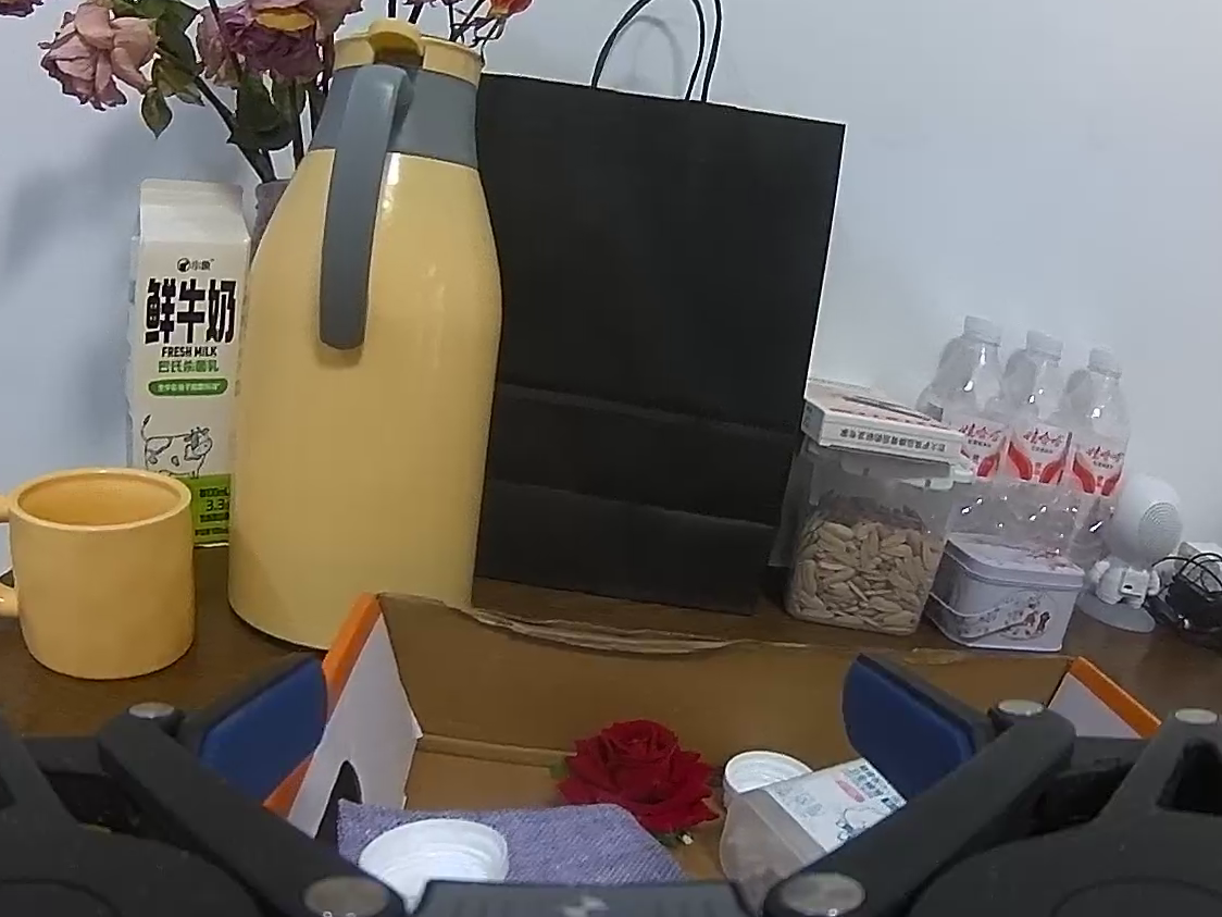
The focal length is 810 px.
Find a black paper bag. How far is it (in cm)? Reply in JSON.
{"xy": [658, 355], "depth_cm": 50.7}
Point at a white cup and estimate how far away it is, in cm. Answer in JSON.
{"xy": [435, 855], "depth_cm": 20.2}
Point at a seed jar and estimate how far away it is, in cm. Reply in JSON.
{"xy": [864, 540], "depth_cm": 50.9}
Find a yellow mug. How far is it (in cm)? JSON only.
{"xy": [98, 572], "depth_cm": 31.0}
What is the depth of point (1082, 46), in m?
0.541
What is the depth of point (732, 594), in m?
0.527
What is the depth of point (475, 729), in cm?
32.5
